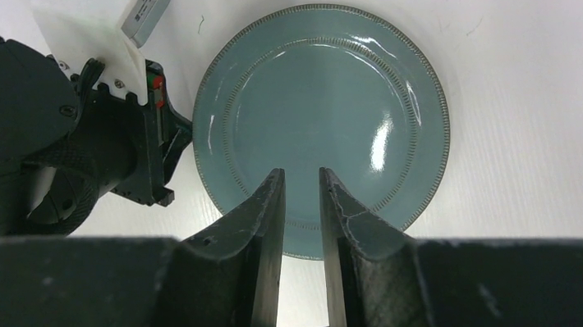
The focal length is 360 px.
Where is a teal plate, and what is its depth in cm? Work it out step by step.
Location: (322, 94)
Edge pixels: (198, 170), (440, 85)
Span in pixels = √((440 − 198)² + (170 − 85)²) = 256 px
Actual span ≈ 23.0 cm
Depth = focal length × actual span / span in pixels = 360 × 23.0 / 256 = 32.3 cm
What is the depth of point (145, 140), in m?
0.215
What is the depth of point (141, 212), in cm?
34.8
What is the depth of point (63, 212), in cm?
18.6
